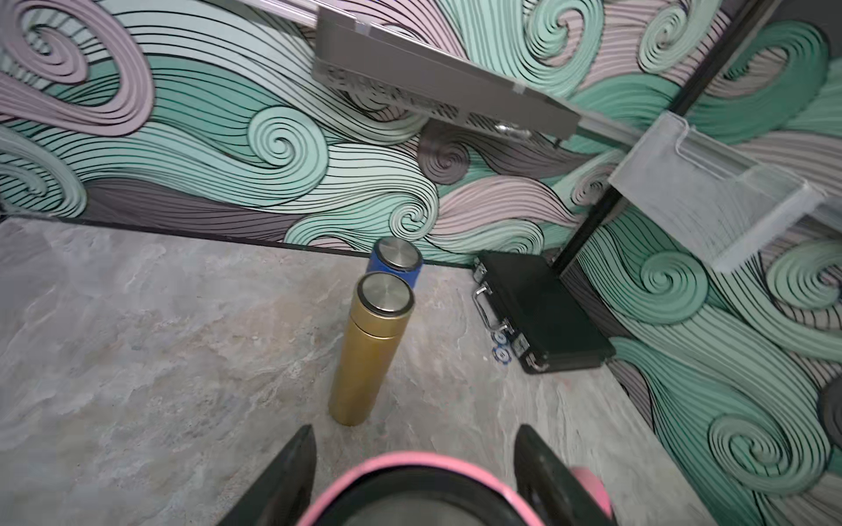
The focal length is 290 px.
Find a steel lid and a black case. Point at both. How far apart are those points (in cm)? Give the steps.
Steel lid: at (384, 291), depth ~ 30.0 cm
Black case: at (557, 340), depth ~ 58.0 cm
Gap across the image ~ 33.0 cm
Depth gap = 58.0 - 30.0 = 28.0 cm
Straight-line distance = sqrt(gap across the image**2 + depth gap**2) = sqrt(33.0**2 + 28.0**2) = 43.3 cm
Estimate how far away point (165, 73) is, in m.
0.447
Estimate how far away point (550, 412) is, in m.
0.536
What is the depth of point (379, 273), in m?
0.315
